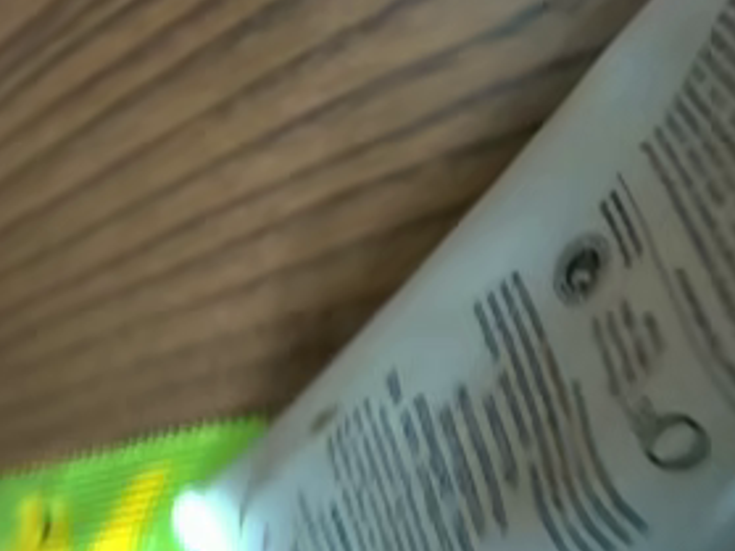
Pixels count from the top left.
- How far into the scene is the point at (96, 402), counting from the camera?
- about 180mm
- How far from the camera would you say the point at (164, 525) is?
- about 165mm
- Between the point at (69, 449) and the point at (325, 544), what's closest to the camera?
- the point at (325, 544)
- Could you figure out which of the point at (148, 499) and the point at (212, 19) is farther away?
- the point at (148, 499)
